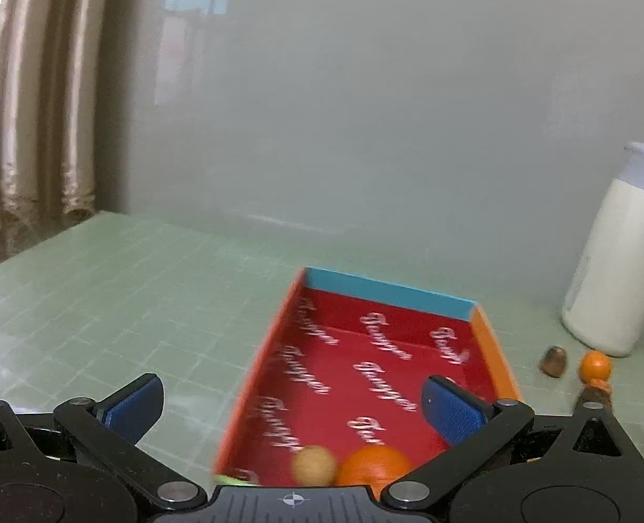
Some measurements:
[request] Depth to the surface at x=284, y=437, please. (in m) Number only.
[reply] 0.239
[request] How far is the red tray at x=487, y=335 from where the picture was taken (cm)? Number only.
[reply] 30.7
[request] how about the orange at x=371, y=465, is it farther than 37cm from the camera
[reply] No.
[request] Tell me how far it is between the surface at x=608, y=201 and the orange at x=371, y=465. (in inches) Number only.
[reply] 17.5
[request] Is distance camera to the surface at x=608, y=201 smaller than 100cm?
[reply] Yes.
